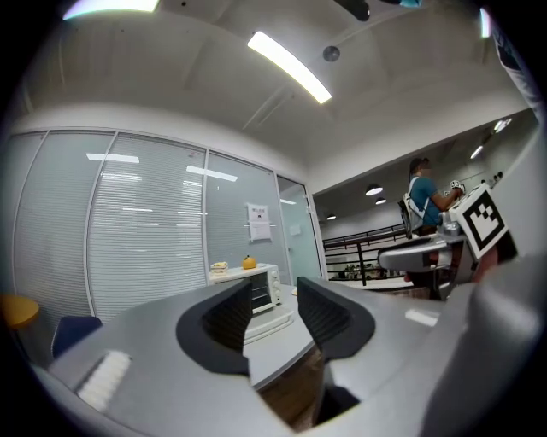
How much farther point column 263, row 219 is than point column 296, row 295 from the camera: 0.82 m.
The distance separating point column 342, row 202 and point column 216, row 206 is roughly 5.75 m.
The picture puts point column 342, row 202 at a depth of 5.60 m.
Relative to the camera, point column 373, row 160 sits at a depth of 1.74 m.
Relative to the camera, point column 216, row 206 sits at a depth of 1.29 m.
From the lens, point column 297, row 99 is about 1.86 m away.
The camera is separated from point column 293, row 127 by 2.50 m.
